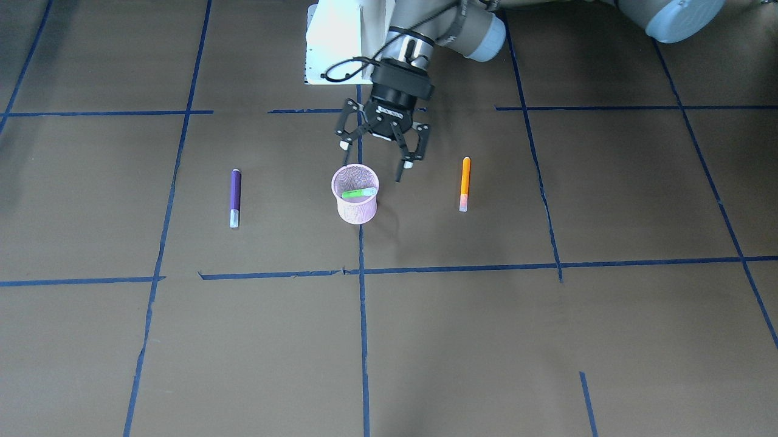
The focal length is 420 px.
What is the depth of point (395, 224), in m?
0.880
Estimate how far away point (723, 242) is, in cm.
89.1
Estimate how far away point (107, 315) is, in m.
0.779
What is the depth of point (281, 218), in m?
0.877
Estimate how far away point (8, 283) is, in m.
0.792
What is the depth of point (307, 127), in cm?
97.1
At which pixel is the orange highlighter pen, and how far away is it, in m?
(464, 189), 0.914 m
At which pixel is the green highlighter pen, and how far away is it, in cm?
(354, 193), 85.5 cm
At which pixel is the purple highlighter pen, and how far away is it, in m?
(236, 174), 0.900 m
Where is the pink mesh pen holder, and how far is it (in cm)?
(355, 192), 84.7 cm
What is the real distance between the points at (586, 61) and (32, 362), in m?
1.365
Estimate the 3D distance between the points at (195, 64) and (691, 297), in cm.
121.9
